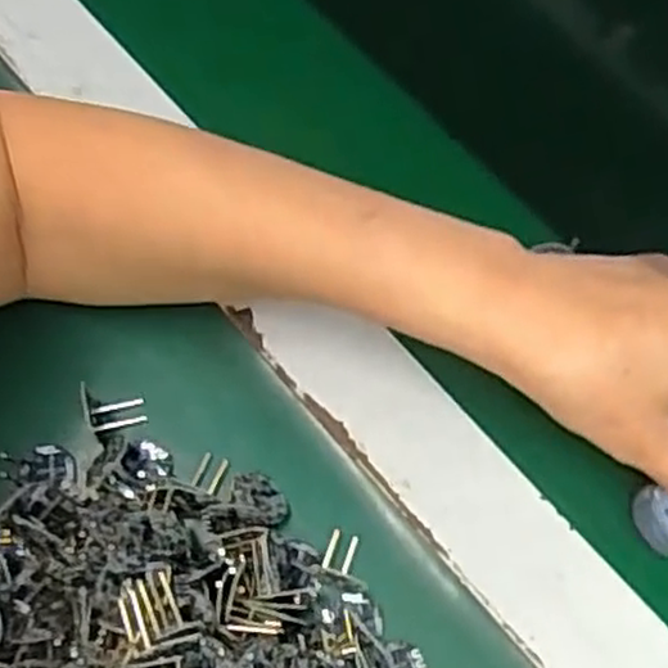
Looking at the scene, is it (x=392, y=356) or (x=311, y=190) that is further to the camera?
(x=392, y=356)

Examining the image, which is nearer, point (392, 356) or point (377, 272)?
point (377, 272)

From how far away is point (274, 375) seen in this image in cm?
38.9

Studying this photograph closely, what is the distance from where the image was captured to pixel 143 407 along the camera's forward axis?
38.7cm

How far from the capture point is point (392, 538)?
35.8 centimetres

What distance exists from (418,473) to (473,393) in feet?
0.135

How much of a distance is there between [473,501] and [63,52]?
0.997 ft

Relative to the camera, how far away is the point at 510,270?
1.050 ft

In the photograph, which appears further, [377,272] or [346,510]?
[346,510]

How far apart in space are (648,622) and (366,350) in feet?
0.521

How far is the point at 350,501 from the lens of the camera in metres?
0.365

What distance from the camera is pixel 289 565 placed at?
34.8 centimetres

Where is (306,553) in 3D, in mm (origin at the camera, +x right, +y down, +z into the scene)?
(-10, 87, 354)

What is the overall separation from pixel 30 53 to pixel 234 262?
0.678 feet

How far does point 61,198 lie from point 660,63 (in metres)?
0.826

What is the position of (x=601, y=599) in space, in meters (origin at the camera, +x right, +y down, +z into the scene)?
(0.104, 0.103, 0.341)

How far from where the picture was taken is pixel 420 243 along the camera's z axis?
33.1 cm

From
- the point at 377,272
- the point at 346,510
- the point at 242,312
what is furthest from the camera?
the point at 242,312

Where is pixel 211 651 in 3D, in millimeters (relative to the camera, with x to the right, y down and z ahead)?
(-42, 111, 313)

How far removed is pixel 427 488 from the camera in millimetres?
367

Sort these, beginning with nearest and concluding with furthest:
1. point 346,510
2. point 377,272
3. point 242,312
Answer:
1. point 377,272
2. point 346,510
3. point 242,312

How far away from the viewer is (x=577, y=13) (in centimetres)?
103.3

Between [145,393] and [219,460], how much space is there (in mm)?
46
